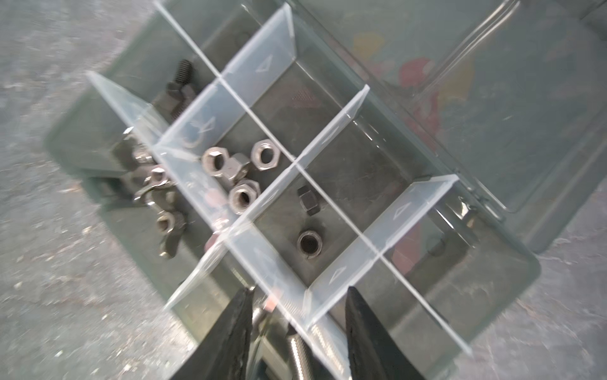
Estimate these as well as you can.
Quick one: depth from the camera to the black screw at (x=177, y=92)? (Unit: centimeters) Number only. 18.3
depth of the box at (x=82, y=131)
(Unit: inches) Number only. 6.8
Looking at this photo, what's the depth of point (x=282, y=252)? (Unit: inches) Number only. 7.4
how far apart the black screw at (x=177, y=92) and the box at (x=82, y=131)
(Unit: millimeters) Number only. 81
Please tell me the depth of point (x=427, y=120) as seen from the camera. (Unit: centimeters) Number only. 18.2
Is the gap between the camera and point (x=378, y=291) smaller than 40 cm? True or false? True
